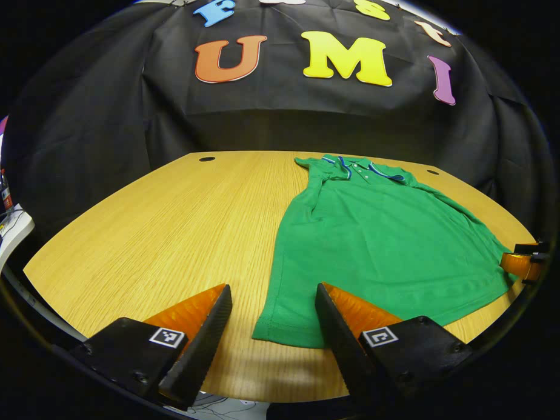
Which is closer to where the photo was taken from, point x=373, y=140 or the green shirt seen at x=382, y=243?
The green shirt seen at x=382, y=243.
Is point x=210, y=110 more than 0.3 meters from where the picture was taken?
Yes.
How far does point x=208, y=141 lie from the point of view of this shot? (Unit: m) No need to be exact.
0.66 meters.
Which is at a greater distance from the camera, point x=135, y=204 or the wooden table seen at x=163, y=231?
Point x=135, y=204.
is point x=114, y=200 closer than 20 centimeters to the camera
No.
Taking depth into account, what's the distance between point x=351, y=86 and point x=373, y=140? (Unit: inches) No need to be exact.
10 inches.
